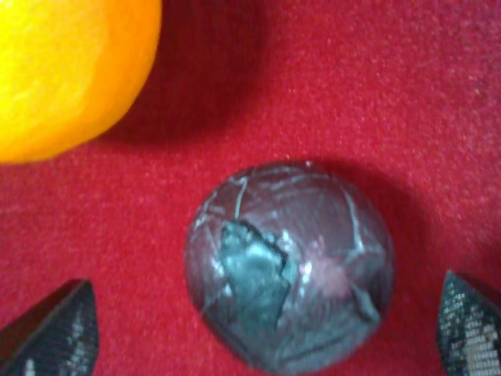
(1) In a Ken Burns effect going from the dark wrinkled ball to the orange fruit at (77, 58), does the view drift left or right?
Options: left | right
Solution: left
(2) Which direction, right or left, is a sideways-moving arm going if it passes over the orange fruit at (77, 58) before the dark wrinkled ball?
Options: left | right
Solution: right
(3) If this picture were rotated 90 degrees clockwise, which of the orange fruit at (77, 58) or the dark wrinkled ball would be further left?
Options: the orange fruit | the dark wrinkled ball
Solution: the dark wrinkled ball
(4) If the image were displayed upside down on a monitor, which of the dark wrinkled ball or the orange fruit at (77, 58) would a viewer see further up the screen?
Options: the dark wrinkled ball | the orange fruit
Solution: the dark wrinkled ball
